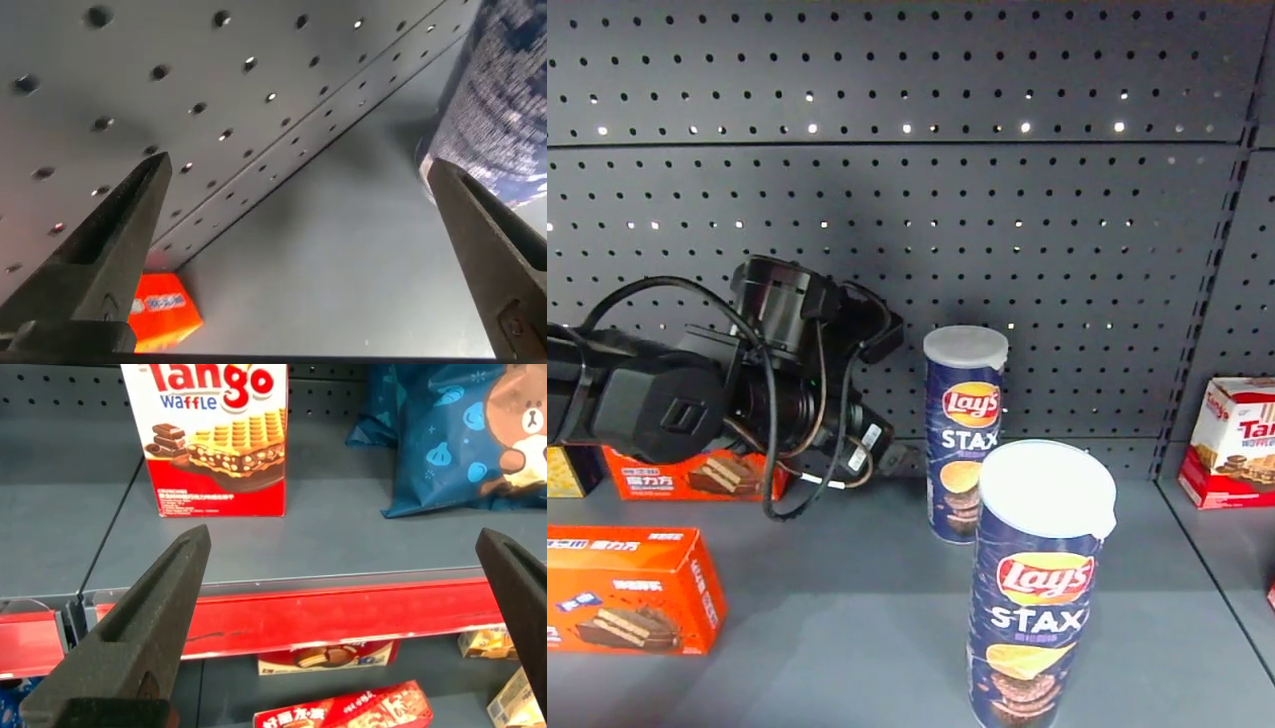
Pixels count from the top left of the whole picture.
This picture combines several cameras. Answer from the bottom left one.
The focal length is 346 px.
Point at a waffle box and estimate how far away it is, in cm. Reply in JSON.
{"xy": [218, 431], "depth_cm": 22.8}
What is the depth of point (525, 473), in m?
0.27
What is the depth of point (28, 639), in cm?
19.6
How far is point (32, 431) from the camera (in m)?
0.37
